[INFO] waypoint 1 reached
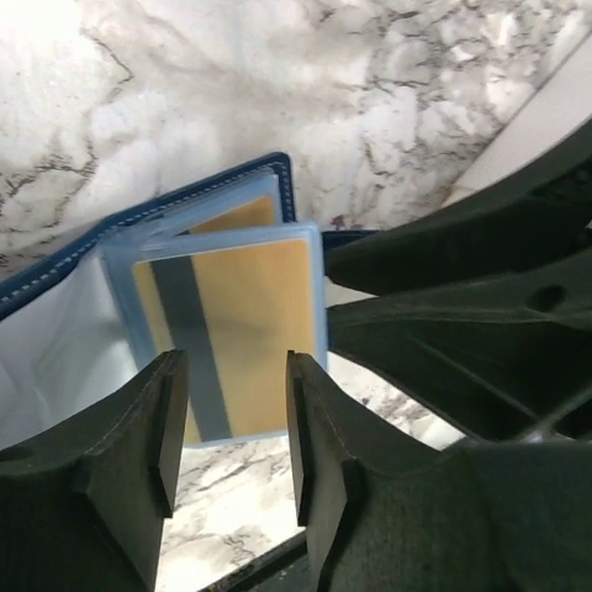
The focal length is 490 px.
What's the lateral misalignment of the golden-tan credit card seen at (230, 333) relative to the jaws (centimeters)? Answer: 0.3 centimeters left
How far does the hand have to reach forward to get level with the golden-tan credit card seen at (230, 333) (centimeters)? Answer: about 1.5 centimeters
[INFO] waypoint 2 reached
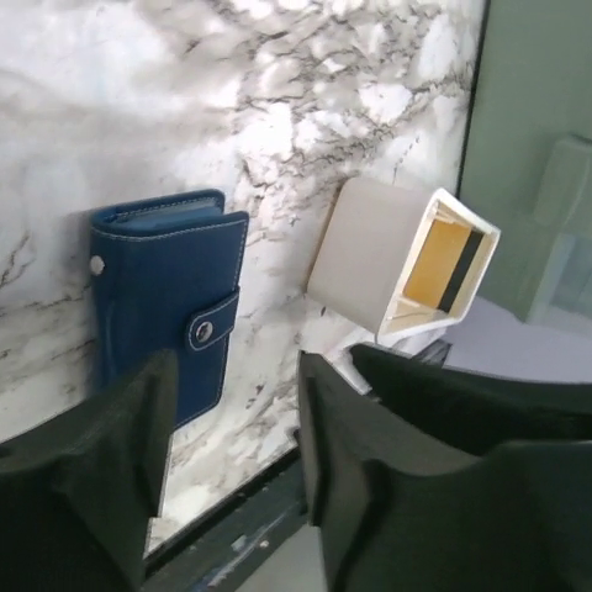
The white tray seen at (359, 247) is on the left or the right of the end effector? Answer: right
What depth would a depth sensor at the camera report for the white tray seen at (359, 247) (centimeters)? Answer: about 29.5 centimeters
